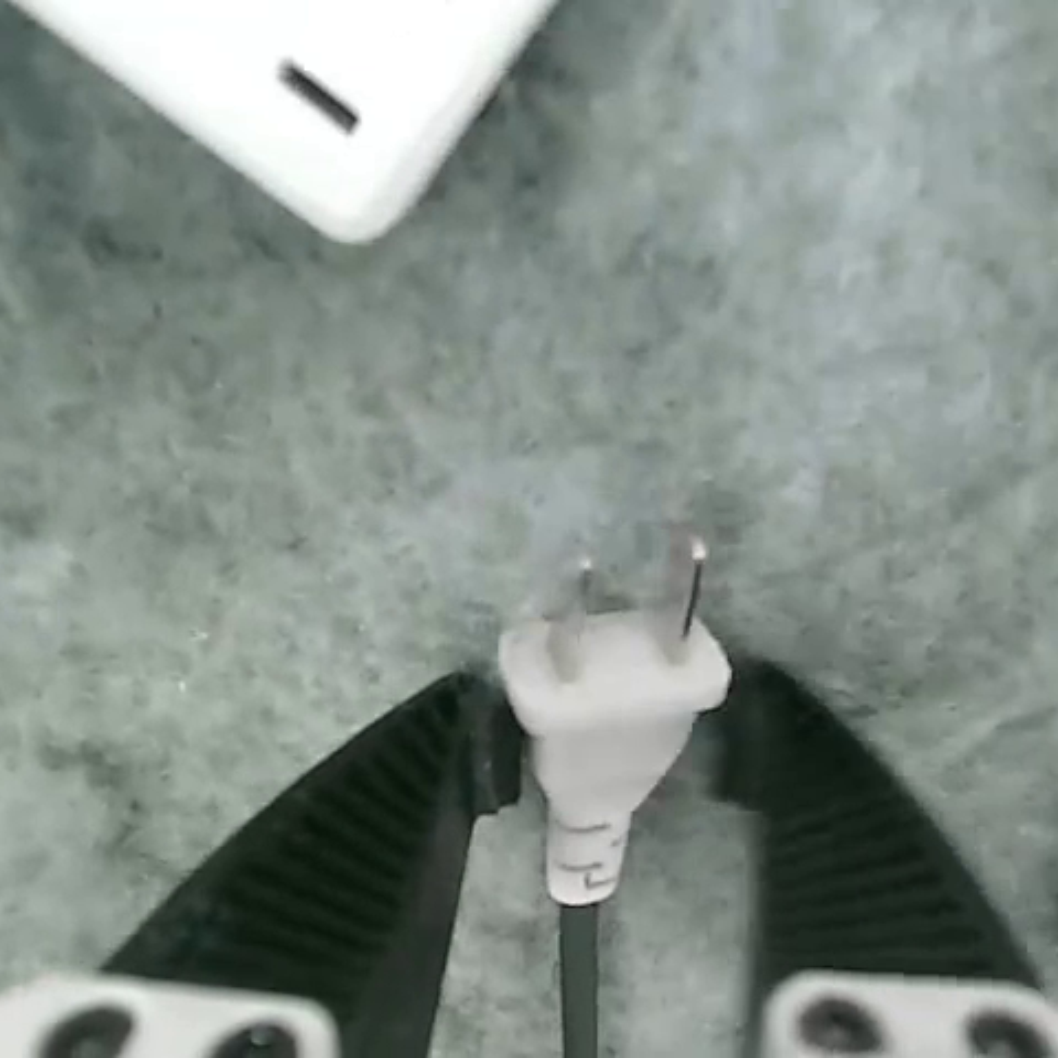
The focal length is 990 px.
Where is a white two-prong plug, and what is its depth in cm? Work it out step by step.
Pixel: (609, 688)
Edge pixels: (532, 741), (721, 699)
Apparent size = sqrt((721 - 532)^2 + (741 - 699)^2) = 194 px
Real size ≈ 2.1 cm
Depth = focal length * real size / apparent size = 990 * 2.1 / 194 = 10.7 cm
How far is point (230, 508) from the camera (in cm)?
11.0
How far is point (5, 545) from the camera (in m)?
0.110
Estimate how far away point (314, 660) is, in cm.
11.8
